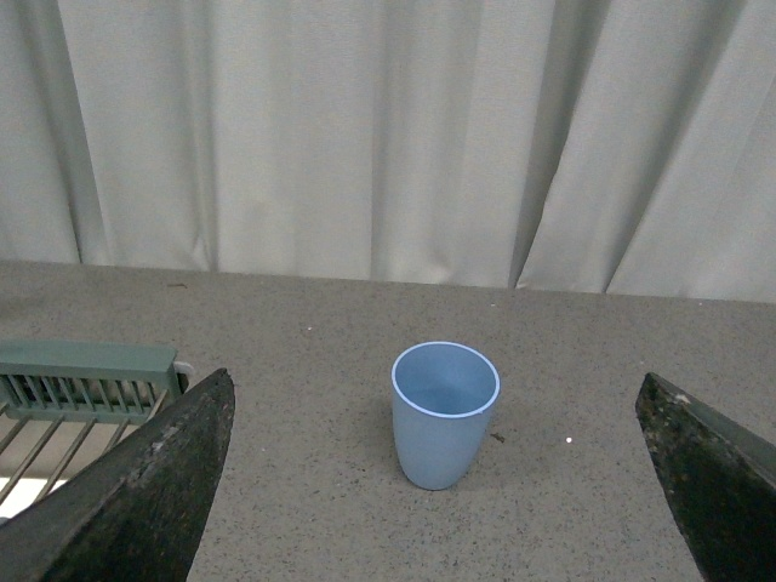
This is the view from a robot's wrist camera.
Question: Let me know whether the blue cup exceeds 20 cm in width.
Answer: no

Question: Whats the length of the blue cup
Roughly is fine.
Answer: It measures roughly 12 cm.

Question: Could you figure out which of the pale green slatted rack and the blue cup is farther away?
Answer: The pale green slatted rack lies farther out.

